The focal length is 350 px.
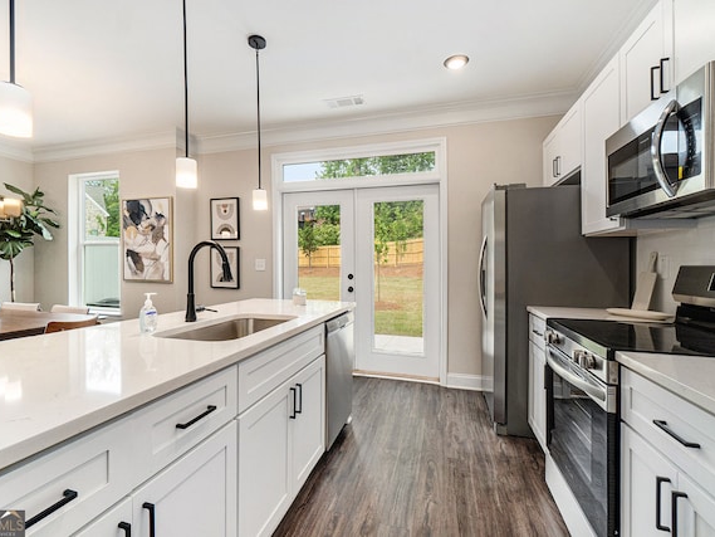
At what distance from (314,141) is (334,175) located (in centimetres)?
45

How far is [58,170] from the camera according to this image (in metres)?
4.55

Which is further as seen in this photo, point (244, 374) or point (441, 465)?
point (441, 465)

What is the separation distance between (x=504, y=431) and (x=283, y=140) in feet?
11.6

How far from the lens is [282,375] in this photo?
154 cm

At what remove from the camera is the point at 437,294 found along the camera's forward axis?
3599mm

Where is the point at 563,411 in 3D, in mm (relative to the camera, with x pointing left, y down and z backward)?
(-1006, 702, -1739)

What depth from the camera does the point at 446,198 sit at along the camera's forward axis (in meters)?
3.47

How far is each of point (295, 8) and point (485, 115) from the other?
2044 mm

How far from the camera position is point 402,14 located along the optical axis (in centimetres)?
218

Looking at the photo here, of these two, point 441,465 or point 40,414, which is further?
point 441,465

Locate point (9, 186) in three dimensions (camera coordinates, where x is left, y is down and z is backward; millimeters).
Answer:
(4300, -1008, -4155)

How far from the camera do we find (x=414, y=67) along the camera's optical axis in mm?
2772

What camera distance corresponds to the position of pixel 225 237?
13.8 ft

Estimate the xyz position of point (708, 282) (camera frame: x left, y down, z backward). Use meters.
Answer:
(-1.66, 0.07, -1.70)

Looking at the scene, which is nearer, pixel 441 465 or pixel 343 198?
pixel 441 465

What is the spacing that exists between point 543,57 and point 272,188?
2.82m

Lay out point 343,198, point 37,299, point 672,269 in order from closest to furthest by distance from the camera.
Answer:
point 672,269, point 343,198, point 37,299

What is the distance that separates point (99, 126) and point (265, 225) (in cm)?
218

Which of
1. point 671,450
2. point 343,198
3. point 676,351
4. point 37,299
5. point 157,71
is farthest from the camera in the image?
point 37,299

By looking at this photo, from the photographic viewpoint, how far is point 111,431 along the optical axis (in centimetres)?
74

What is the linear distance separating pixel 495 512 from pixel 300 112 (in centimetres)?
358

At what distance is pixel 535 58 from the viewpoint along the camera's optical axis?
8.77 ft
